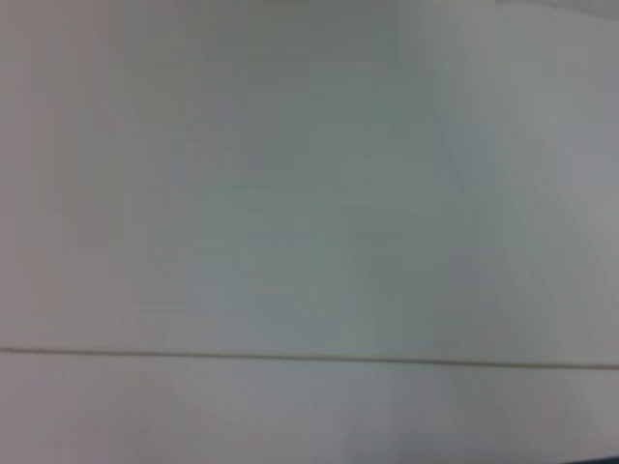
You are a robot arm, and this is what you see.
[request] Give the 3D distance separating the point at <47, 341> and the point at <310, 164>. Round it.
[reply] 22 cm
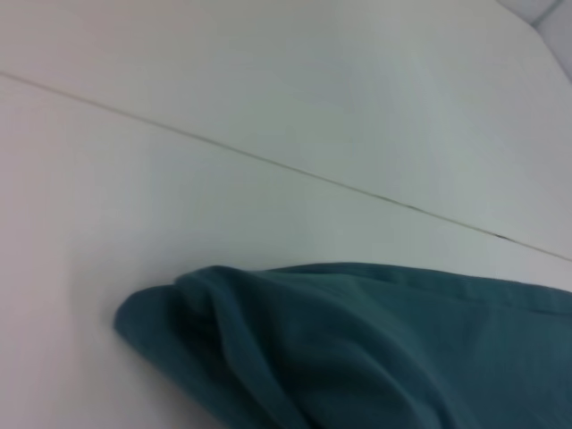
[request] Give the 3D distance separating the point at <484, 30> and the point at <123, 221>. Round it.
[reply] 72 cm
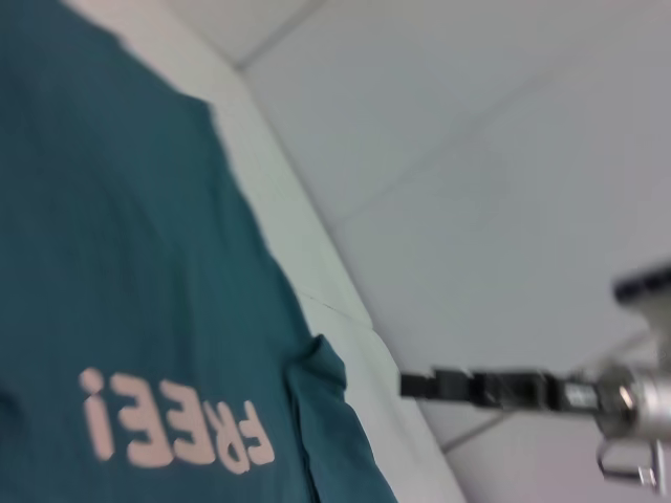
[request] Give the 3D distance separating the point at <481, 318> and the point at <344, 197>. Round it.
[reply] 30 cm
